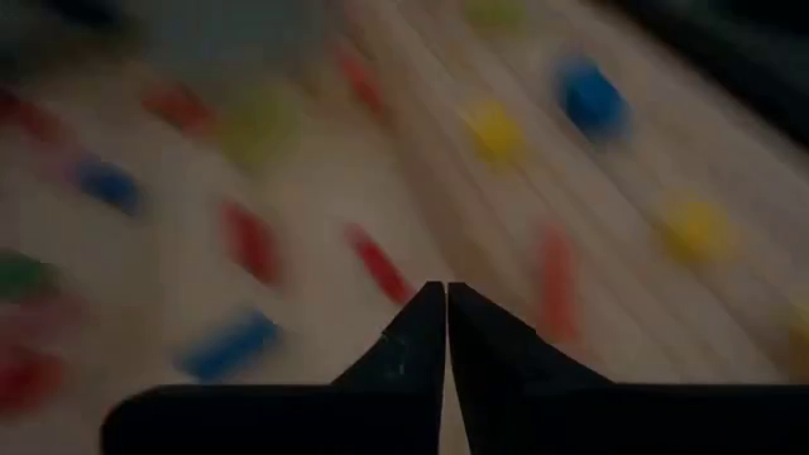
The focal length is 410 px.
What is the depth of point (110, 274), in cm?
34.0
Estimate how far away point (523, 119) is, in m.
0.345
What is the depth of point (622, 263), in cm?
27.4
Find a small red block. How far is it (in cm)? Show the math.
Pixel: (250, 242)
Edges: (229, 246), (273, 239)
Apparent span = √((273 − 229)² + (246 − 239)²) = 45 px
Real span ≈ 3.7 cm
Distance = focal length × real span / apparent span = 410 × 3.7 / 45 = 33.7 cm
